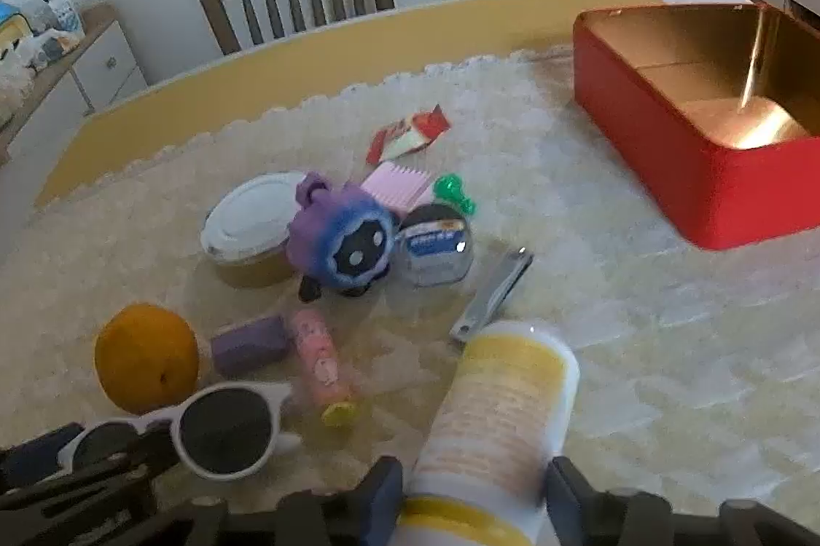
* **true width of the purple toy at (x=340, y=240):** 5.0 centimeters
* **the red box at (x=753, y=129)/the purple toy at (x=340, y=240) farther from lens:** the red box
